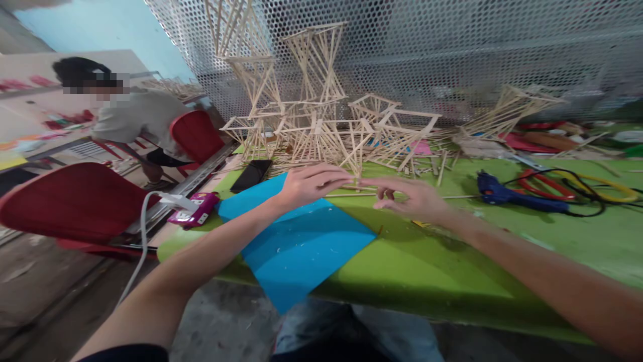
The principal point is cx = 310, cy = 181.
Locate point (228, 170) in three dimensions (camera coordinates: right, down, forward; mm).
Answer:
(-262, -45, 503)

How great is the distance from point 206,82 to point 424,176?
0.755 metres

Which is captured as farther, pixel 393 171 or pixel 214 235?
pixel 393 171

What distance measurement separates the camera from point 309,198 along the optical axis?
256 millimetres

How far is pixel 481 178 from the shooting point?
349 millimetres

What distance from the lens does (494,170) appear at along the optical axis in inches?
15.42

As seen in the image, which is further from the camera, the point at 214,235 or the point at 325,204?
the point at 325,204

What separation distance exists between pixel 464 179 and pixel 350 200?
28.5cm

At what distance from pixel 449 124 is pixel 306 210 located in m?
0.641

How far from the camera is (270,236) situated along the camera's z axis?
301 mm

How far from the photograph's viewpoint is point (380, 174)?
41.9 cm

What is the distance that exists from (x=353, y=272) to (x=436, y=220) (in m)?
0.166

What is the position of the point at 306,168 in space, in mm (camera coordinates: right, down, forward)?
(-7, -26, 246)

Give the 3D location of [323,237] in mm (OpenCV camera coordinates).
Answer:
(24, 137, 291)

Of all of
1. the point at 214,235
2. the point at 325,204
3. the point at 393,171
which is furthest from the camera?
the point at 393,171

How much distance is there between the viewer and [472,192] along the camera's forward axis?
0.350m

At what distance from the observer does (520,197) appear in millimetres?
302

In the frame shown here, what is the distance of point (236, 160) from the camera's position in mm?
531

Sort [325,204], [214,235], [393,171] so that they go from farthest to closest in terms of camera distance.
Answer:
1. [393,171]
2. [325,204]
3. [214,235]

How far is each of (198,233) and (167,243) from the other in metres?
0.062

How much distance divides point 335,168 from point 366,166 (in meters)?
0.242

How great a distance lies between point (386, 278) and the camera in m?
0.239
